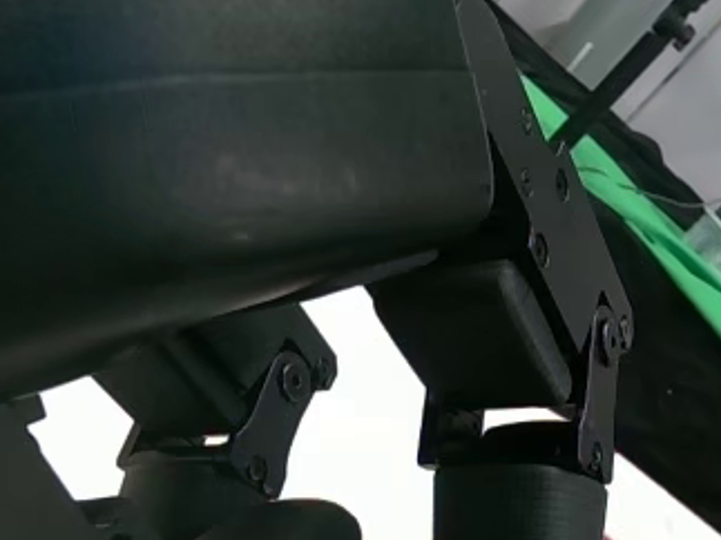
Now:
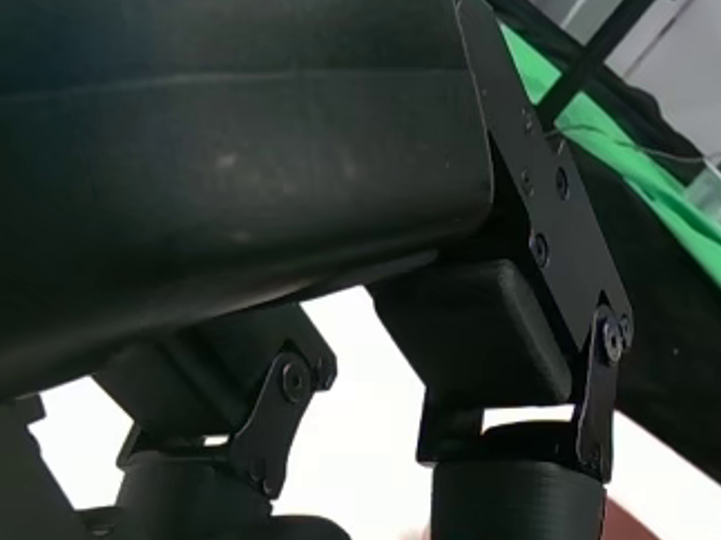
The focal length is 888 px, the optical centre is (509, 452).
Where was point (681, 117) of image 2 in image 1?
[683, 163]
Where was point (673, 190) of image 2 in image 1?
[672, 234]
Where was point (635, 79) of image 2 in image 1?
[638, 124]
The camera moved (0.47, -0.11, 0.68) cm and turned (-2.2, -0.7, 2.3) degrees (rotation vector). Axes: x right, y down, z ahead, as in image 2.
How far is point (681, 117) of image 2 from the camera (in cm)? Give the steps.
Match in image 1: (683, 163)
Lens distortion: small
Corrected for the turn = (683, 163) rotated by (2.2, 0.7, -2.3) degrees = (684, 117)
Shift in x = 684 - 681 = 3 px, too small to triangulate
Estimated depth ~ 200.0 cm
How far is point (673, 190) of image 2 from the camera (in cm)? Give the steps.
Match in image 1: (672, 234)
Lens distortion: small
Corrected for the turn = (672, 234) rotated by (2.2, 0.7, -2.3) degrees = (675, 190)
Shift in x = 675 - 673 = 2 px, too small to triangulate
Estimated depth ~ 101.8 cm
